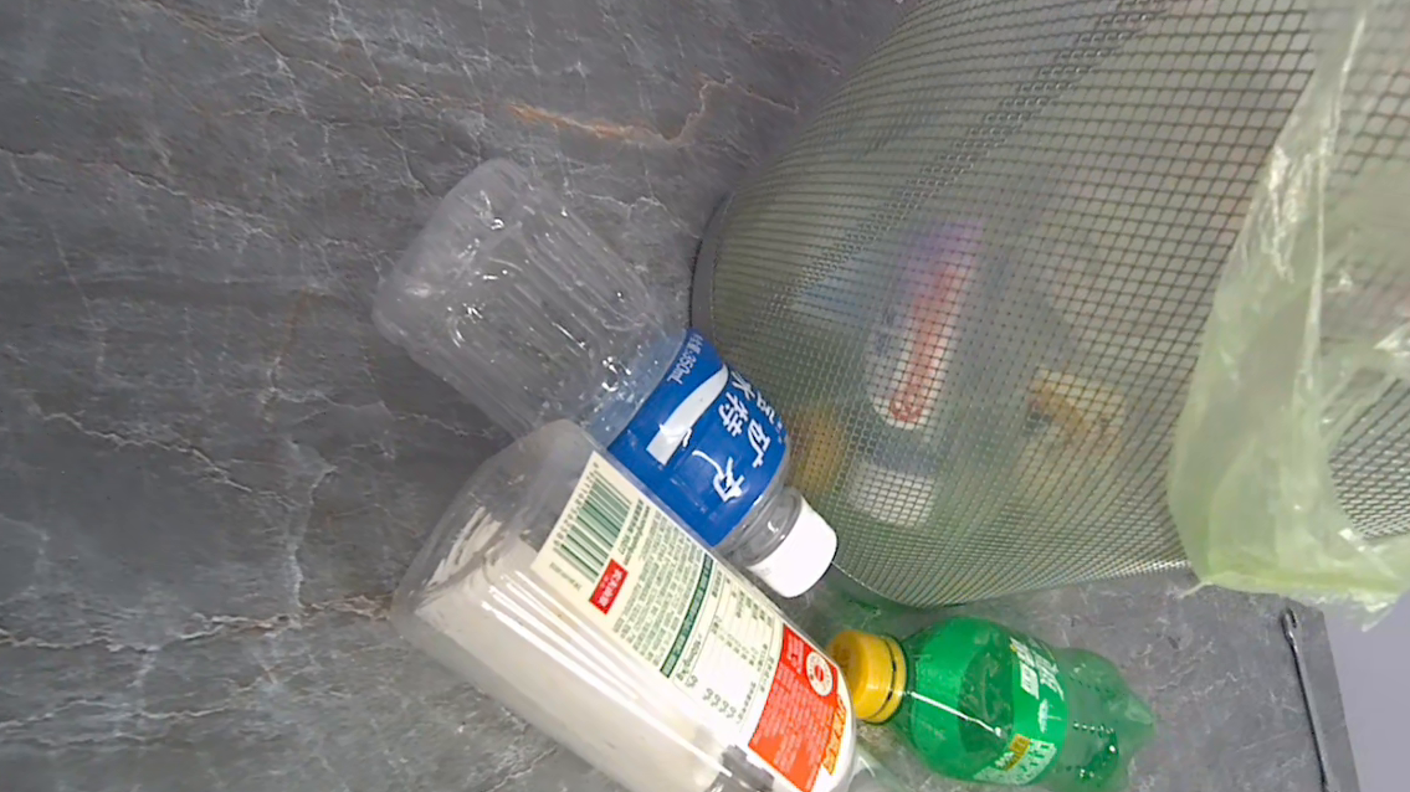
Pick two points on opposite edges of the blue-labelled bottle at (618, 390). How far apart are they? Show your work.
Physical span ≈ 16.1 cm
Edges: (425, 227), (827, 565)
Apparent span = √((827 − 425)² + (565 − 227)²) = 525 px
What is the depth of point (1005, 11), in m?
0.222
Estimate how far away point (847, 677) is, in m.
0.308
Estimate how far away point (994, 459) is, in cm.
26.1
